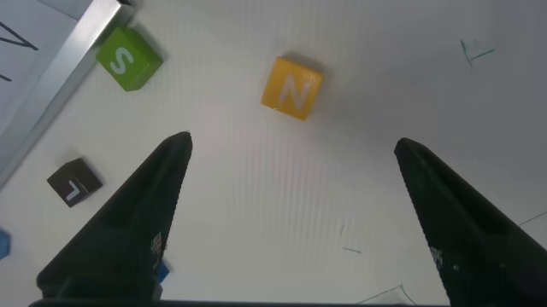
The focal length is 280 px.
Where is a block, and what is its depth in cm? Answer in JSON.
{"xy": [128, 58], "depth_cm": 17.5}
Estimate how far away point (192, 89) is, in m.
0.190
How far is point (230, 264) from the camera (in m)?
0.233
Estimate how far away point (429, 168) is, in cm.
10.0
